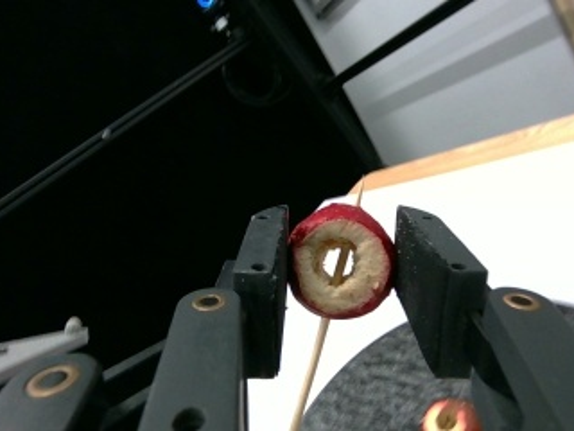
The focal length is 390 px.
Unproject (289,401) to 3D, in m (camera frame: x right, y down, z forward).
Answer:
(0.002, 0.146, 0.306)

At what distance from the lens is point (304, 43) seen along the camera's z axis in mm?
1559

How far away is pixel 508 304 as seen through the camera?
0.217 ft

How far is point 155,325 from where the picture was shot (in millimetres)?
1288

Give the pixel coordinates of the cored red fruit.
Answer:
(341, 261)

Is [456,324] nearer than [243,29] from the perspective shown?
Yes

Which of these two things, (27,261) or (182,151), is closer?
(27,261)

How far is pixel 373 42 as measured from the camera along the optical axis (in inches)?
64.60

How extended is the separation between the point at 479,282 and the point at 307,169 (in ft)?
5.265

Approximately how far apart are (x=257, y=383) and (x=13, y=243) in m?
1.070

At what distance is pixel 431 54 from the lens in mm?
1583

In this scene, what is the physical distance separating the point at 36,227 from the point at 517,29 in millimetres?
1681

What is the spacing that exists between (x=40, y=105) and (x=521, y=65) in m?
1.614

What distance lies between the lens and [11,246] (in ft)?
3.692

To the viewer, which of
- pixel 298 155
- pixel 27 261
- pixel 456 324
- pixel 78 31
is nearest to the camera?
pixel 456 324

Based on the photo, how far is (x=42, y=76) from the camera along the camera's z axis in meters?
1.204

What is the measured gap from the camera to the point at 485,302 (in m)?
0.071

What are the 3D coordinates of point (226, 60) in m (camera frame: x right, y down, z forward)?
(-0.231, -0.602, 1.523)
